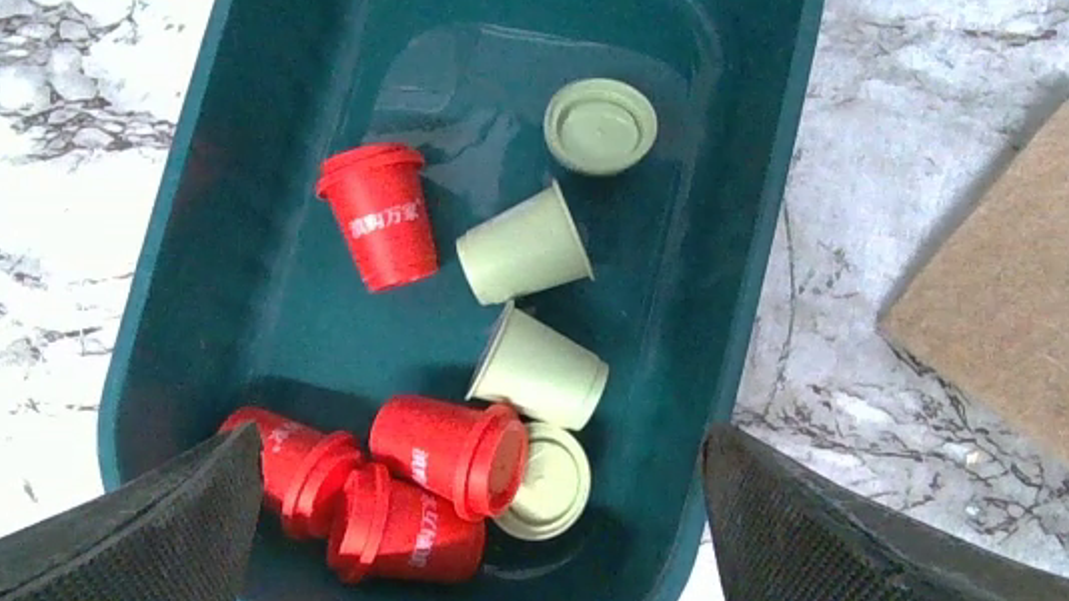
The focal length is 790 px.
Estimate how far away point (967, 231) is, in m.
0.253
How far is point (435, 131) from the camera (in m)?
0.276
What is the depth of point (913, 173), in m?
0.266
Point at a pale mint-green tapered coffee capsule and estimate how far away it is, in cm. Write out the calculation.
Pixel: (601, 125)
Edge pixels: (545, 127), (657, 127)
Apparent size = 657 − 545 = 112 px
Physical size ≈ 3.8 cm
Distance = focal length × physical size ÷ apparent size = 790 × 3.8 ÷ 112 = 26.8 cm
